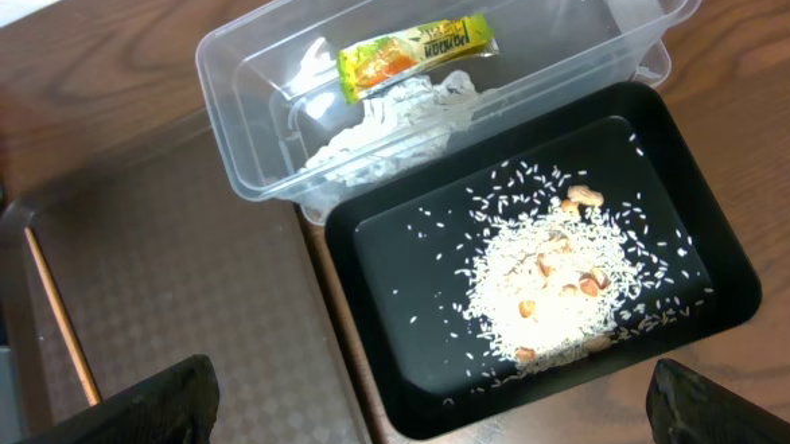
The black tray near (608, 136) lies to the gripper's right.
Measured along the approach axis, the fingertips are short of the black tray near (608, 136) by 28.5 centimetres.
